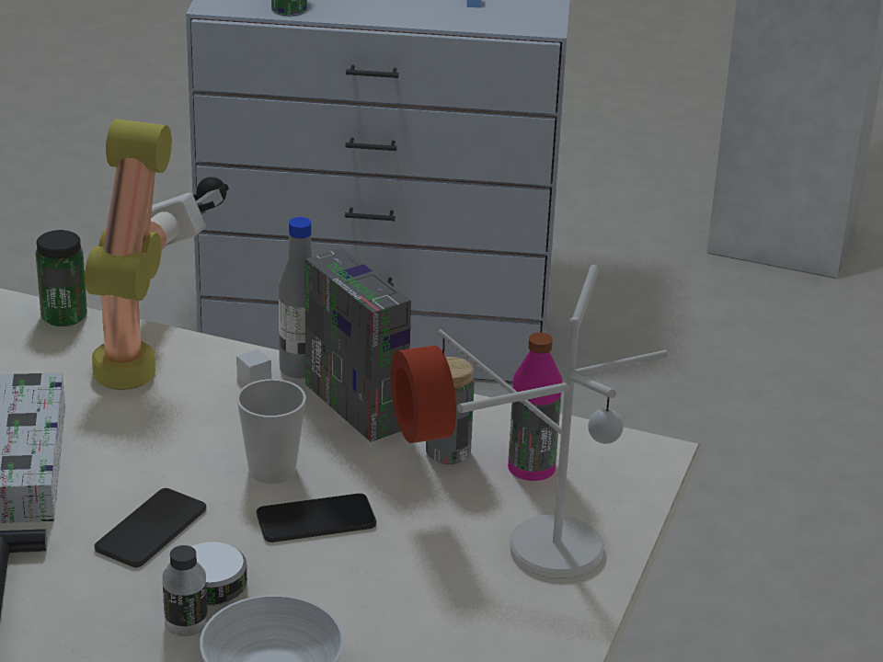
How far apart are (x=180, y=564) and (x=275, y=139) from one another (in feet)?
6.650

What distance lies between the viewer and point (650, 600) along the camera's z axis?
377.7cm

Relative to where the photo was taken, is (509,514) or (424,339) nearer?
(509,514)

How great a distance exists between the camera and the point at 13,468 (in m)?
2.449

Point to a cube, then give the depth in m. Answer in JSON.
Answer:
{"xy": [253, 367], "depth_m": 2.707}

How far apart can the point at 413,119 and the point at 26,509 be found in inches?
72.44

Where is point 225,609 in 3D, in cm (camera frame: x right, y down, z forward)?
(-24.6, 31.7, 224.3)

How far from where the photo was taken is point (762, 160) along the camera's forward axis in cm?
478.2

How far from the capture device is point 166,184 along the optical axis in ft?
17.007

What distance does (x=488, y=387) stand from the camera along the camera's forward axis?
4.398 metres

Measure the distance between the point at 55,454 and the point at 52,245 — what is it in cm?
40.4

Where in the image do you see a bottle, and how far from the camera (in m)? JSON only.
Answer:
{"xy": [525, 426], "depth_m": 2.517}

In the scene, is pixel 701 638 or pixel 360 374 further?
pixel 701 638

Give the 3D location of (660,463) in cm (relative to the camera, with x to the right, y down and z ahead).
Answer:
(28.9, 17.5, 260.0)

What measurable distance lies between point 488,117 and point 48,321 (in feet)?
4.814

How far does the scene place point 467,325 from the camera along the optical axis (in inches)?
170.90

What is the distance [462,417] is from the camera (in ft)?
8.342

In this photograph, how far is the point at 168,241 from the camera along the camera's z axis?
9.345 ft

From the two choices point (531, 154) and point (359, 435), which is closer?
point (359, 435)
